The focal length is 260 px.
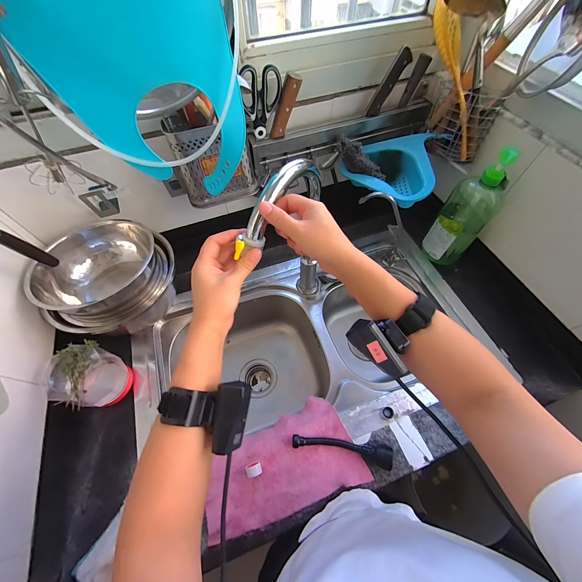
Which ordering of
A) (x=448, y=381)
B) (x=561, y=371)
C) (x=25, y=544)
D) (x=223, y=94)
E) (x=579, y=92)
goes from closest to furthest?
1. (x=448, y=381)
2. (x=223, y=94)
3. (x=25, y=544)
4. (x=579, y=92)
5. (x=561, y=371)

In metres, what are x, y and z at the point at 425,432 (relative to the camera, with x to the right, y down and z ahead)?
(0.275, 0.288, 0.524)

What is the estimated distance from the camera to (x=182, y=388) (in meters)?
0.28

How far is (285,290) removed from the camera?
71.0 cm

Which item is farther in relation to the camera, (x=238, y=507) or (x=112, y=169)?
(x=112, y=169)

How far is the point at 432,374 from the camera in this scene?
28.3 cm

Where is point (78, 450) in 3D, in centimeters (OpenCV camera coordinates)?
(-41.7, 31.4, 50.6)

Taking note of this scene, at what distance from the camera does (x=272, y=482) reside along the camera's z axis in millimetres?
478

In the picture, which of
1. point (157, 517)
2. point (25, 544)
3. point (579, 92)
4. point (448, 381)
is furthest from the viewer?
point (579, 92)

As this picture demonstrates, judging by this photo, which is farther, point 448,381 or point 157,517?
point 448,381

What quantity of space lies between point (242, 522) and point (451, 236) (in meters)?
0.75

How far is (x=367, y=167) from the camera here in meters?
0.62

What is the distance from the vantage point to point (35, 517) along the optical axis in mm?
413

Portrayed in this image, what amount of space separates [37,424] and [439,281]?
93.0cm

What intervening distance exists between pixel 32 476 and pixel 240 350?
49.3cm

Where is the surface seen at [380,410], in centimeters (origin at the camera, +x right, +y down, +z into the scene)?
(18.5, 24.8, 53.3)

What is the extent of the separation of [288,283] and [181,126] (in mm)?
423

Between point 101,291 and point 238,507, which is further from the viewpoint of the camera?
point 101,291

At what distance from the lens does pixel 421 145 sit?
2.081 feet

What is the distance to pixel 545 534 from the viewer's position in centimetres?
18.7

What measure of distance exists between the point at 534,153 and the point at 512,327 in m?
0.41

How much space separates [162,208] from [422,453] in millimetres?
787

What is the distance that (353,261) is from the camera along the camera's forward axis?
0.941 feet
